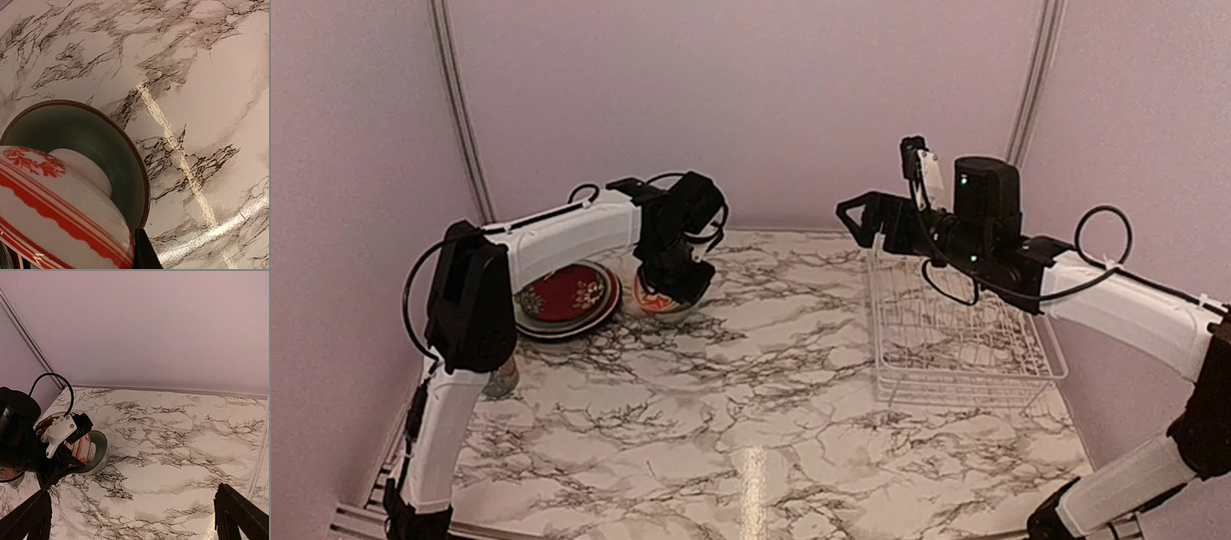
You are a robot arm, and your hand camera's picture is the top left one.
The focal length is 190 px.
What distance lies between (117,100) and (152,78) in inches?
1.49

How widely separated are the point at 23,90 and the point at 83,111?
12.5cm

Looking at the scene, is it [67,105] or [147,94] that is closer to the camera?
[67,105]

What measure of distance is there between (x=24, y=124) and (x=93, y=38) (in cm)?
11.3

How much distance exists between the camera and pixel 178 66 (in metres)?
0.166

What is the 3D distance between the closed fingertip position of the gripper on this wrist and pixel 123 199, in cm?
2.6

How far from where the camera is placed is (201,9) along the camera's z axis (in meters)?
0.163

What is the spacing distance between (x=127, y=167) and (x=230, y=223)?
5.25 inches

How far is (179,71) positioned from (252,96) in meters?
0.077

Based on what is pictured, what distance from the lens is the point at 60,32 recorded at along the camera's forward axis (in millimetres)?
178

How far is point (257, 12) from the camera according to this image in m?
0.155

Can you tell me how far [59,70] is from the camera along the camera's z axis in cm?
17.8

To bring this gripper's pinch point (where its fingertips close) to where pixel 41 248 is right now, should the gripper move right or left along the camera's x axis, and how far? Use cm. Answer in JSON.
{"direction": "left", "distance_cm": 2.0}

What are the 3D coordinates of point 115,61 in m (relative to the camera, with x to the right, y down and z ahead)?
(-0.018, -0.070, 0.172)

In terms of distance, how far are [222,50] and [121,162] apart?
14.6 cm

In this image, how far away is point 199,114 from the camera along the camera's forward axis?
6.47 inches

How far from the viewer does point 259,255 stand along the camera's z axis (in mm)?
156

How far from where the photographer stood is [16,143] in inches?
4.74

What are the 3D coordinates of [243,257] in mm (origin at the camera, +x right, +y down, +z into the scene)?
(125, 137, 159)

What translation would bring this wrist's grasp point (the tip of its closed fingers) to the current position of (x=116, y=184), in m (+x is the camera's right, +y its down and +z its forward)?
(-0.008, -0.023, 0.024)

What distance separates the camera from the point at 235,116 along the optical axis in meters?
0.161

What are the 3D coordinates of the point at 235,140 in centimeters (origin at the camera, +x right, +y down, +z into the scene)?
(9.5, 0.6, 16.1)

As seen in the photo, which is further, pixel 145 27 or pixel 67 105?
pixel 145 27

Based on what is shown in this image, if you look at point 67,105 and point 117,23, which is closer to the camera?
point 67,105

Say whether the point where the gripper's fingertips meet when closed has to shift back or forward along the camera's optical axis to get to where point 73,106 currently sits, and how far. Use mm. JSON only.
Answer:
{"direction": "forward", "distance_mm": 18}
